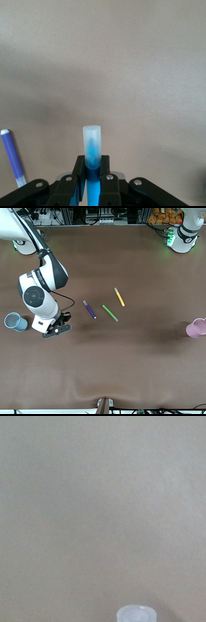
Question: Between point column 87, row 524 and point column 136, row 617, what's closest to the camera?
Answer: point column 136, row 617

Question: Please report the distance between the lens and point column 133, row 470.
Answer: about 0.396 meters

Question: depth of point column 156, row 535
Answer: about 0.374 meters

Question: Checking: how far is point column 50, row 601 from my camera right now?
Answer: about 0.418 meters

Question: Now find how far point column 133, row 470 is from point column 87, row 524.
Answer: about 0.078 meters

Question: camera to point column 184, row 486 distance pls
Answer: about 0.368 meters

